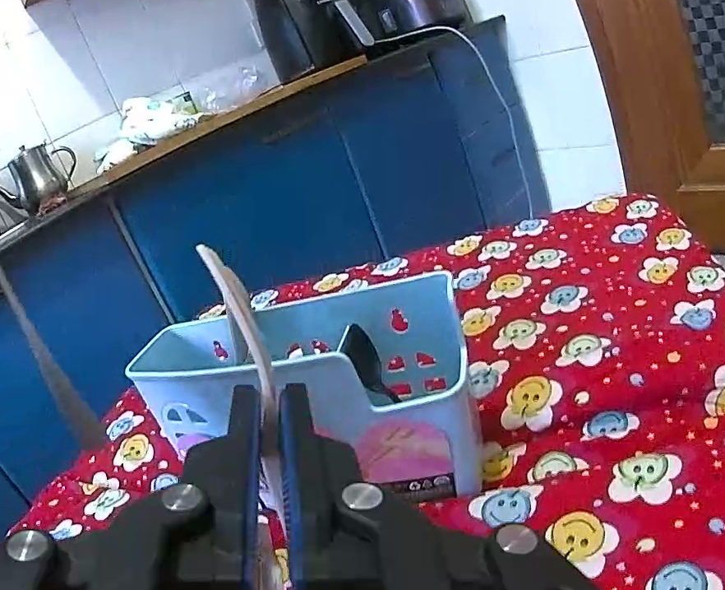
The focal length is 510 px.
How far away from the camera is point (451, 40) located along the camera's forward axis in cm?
120.1

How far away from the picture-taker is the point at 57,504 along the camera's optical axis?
0.34 meters

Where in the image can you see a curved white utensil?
(235, 309)

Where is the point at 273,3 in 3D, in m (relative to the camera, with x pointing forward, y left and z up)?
(1.125, 0.201, 0.745)

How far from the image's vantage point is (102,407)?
0.72 m

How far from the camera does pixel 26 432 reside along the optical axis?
2.075 ft

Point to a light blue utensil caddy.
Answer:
(182, 383)

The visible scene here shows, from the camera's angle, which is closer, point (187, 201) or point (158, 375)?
point (158, 375)

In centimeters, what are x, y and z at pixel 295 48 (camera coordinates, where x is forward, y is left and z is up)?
(116.7, 15.1, 62.3)

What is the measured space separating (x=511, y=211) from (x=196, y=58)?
1.01 meters

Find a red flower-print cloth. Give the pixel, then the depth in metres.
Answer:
(634,400), 0.274 metres

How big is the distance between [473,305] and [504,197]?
107.6 cm

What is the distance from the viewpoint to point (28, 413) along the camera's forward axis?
0.63 metres

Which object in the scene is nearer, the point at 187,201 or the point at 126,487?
the point at 126,487

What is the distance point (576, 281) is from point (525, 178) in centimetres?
119.5

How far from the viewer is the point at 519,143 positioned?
1454mm

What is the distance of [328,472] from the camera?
82mm

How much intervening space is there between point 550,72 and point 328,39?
0.69 m

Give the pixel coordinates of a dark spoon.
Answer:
[367, 359]

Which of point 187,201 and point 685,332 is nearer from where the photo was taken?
point 685,332

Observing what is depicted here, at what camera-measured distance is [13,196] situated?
37.10 inches
